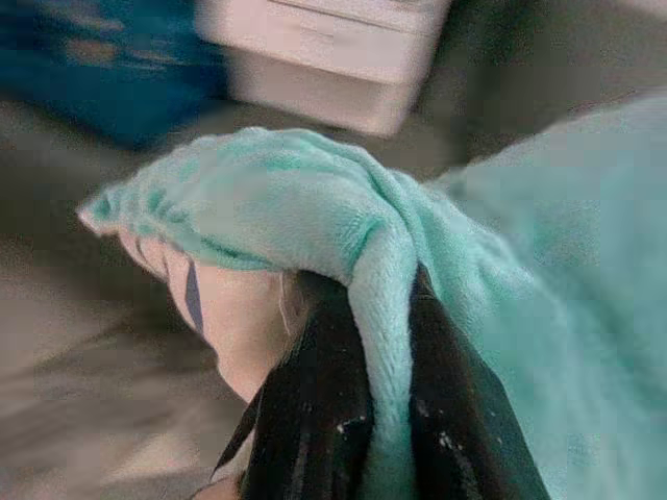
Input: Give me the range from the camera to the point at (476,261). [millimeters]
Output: 109mm
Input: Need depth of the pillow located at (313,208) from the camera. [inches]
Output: 3.4in
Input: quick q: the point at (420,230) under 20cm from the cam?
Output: Yes
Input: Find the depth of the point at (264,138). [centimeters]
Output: 13.6cm
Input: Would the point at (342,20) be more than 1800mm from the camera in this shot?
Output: No
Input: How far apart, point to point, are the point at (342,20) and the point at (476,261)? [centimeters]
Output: 75.2cm
